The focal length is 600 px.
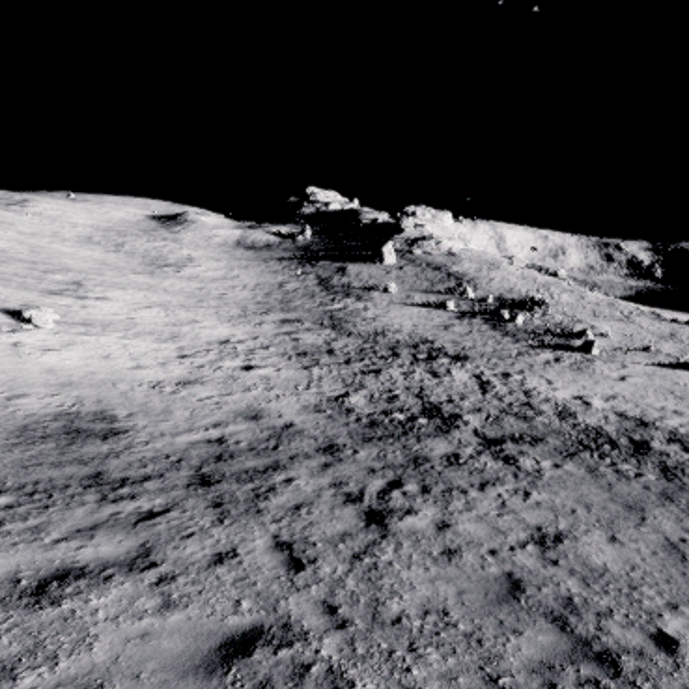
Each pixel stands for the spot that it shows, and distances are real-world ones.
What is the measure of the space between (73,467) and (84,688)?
758 centimetres

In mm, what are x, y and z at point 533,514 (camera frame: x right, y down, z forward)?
(3794, 3405, 12103)

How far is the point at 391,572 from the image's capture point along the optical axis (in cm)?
874

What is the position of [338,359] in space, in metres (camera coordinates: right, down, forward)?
(-0.27, 0.78, 31.68)

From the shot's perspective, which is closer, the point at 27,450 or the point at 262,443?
the point at 27,450

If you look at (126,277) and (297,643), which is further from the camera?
(126,277)

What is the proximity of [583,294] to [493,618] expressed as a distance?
72791mm

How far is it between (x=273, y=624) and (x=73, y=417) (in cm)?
1170

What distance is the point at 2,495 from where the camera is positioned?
10295mm

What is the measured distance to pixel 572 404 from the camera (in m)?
26.3

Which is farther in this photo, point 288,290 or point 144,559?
point 288,290

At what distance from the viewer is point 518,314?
54757 millimetres

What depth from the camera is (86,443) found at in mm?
14315

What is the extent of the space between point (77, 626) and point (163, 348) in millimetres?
22890

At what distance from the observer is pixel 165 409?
743 inches

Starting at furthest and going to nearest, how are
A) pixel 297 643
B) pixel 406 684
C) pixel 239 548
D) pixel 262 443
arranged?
pixel 262 443, pixel 239 548, pixel 297 643, pixel 406 684

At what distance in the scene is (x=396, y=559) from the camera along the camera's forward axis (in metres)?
9.24

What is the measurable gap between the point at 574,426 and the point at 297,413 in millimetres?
10320

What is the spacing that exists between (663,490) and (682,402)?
649 inches

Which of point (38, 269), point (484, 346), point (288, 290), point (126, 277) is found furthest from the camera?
point (288, 290)

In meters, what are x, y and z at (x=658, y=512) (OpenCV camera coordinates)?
(6.78, 3.62, 12.99)

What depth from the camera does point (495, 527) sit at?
11114 millimetres

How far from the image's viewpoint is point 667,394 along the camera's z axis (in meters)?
30.6
